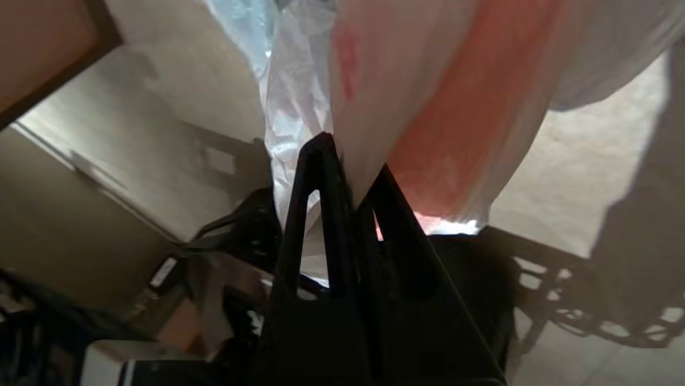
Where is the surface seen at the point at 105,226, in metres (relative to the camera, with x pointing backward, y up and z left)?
(-1.348, -0.097, 0.693)

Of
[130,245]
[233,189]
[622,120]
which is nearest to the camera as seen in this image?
[622,120]

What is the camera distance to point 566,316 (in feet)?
2.57

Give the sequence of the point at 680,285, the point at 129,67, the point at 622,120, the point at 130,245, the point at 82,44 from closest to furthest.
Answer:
the point at 622,120 < the point at 680,285 < the point at 82,44 < the point at 129,67 < the point at 130,245

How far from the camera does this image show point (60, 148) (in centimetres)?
129.4

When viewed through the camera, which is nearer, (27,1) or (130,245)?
(27,1)

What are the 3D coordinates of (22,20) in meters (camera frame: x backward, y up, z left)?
(-0.654, 0.255, 0.473)

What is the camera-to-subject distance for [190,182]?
1.07 meters

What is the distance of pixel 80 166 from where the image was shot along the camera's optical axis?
1.31m

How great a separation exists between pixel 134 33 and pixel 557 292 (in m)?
0.80

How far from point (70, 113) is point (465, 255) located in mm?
971

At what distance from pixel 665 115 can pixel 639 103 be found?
0.03m

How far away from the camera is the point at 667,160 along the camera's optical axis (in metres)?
0.53

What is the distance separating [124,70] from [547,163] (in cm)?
74.8

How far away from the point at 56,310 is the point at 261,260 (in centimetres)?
26.8

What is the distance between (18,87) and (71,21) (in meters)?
0.13

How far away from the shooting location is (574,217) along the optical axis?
637mm

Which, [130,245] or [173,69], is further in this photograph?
[130,245]

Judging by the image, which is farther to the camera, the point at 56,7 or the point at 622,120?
the point at 56,7

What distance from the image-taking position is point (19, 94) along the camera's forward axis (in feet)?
2.29

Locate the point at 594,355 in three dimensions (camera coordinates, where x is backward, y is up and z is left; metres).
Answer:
(-0.820, -0.262, -0.408)

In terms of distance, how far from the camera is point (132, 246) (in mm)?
1359

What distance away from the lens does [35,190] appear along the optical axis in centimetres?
131.7
